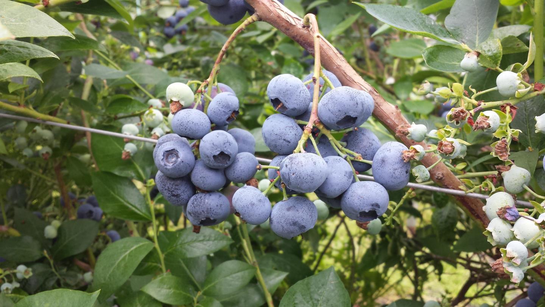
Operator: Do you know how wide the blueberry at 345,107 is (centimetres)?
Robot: 1.8 cm
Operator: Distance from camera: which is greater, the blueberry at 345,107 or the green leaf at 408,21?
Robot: The green leaf
